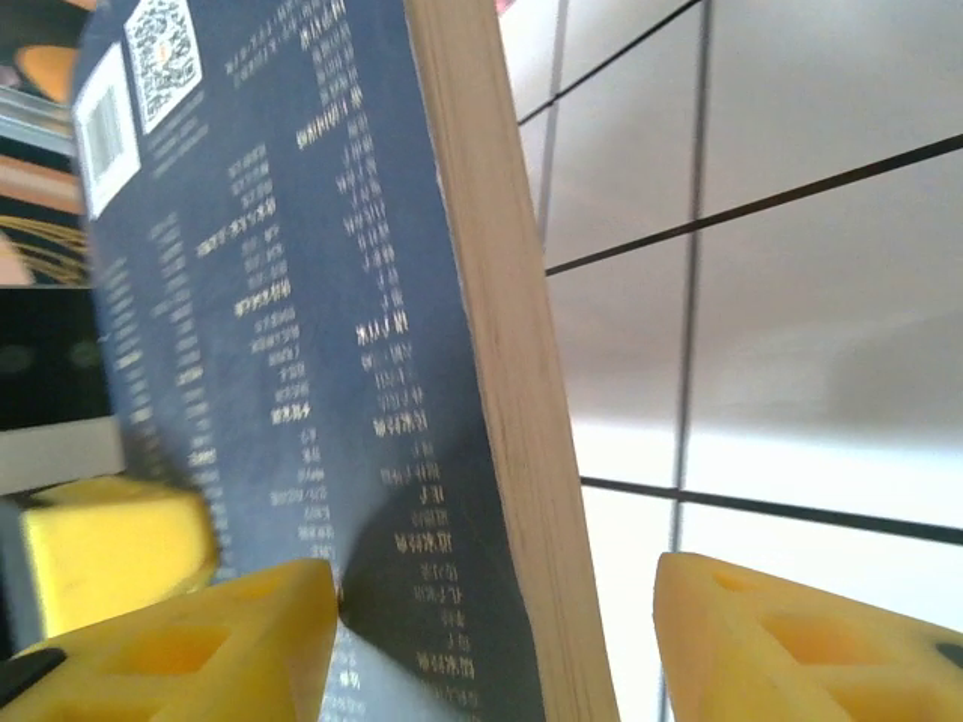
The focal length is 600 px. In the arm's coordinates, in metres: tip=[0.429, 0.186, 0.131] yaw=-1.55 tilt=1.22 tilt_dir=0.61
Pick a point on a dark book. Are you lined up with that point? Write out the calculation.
Dark book: pixel (322, 300)
Going straight down, the gripper lands at: (494, 586)
Gap right in the picture ≈ 0.003 m
Gap up in the picture ≈ 0.040 m
Picture right, in the arm's axes = (cos(yaw), sin(yaw)) = (cos(-1.55), sin(-1.55)) = (0.021, -1.000)
Picture up, in the arm's axes = (-sin(yaw), cos(yaw)) = (1.000, 0.021)
Move = gap right × picture right + gap up × picture up = 0.003 × (0.021, -1.000) + 0.040 × (1.000, 0.021) = (0.040, -0.002) m
Target = tip + move = (0.429, 0.186) + (0.040, -0.002) = (0.469, 0.184) m
Distance to move = √(0.040² + (-0.002)²) = 0.040 m
Lined up (within 0.02 m)? 0.040 ≥ 0.02, so no
